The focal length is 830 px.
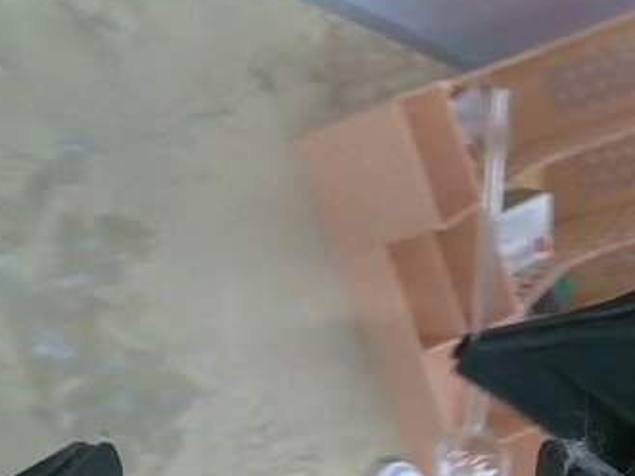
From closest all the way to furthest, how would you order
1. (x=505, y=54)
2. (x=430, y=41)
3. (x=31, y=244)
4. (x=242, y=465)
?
(x=31, y=244) < (x=242, y=465) < (x=430, y=41) < (x=505, y=54)

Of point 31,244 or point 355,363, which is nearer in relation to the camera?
point 31,244

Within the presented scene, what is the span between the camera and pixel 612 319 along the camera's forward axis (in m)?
0.314

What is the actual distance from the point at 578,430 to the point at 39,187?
27.1cm

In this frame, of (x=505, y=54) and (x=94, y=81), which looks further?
(x=505, y=54)

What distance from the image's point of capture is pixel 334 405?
20.84 inches

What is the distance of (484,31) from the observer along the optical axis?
0.738 m

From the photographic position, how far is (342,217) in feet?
1.788

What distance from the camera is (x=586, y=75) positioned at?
72.9 cm

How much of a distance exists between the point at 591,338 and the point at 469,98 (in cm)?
44.8

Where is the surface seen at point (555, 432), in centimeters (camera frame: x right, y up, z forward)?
(9.4, -7.7, 31.6)

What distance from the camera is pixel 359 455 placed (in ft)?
1.758

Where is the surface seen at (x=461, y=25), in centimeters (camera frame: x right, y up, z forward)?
(12.5, 18.0, 72.2)

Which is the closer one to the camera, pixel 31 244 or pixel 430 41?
pixel 31 244

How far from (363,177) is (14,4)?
21.8cm

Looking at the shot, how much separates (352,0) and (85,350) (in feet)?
1.202

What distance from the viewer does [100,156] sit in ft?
1.432

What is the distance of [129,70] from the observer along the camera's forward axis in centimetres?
46.3

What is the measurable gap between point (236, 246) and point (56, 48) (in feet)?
0.473

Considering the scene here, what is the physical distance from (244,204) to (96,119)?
105 mm

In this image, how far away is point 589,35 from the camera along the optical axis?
0.680 metres

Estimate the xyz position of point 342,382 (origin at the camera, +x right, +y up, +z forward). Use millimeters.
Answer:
(17, -96, 539)

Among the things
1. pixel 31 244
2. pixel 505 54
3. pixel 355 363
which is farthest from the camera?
pixel 505 54
